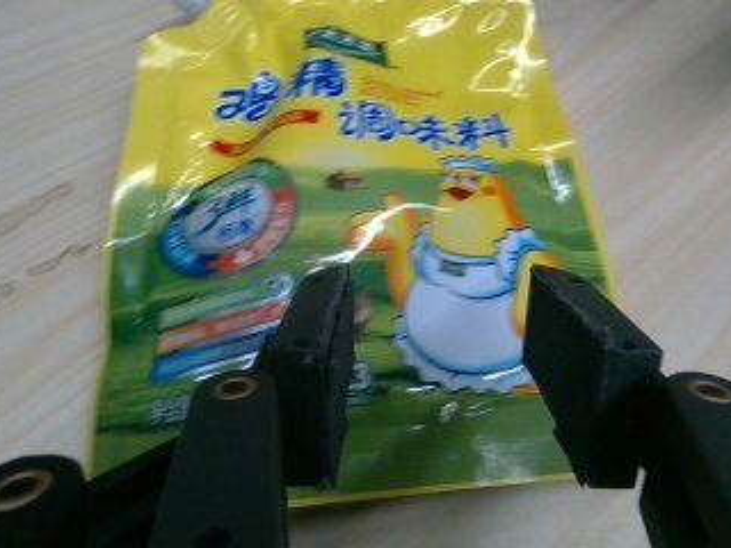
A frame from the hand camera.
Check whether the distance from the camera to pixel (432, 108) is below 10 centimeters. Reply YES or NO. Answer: NO.
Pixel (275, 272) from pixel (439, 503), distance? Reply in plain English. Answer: Best guess: 8 centimeters.
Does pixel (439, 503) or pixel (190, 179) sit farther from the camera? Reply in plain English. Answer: Pixel (190, 179) is further.
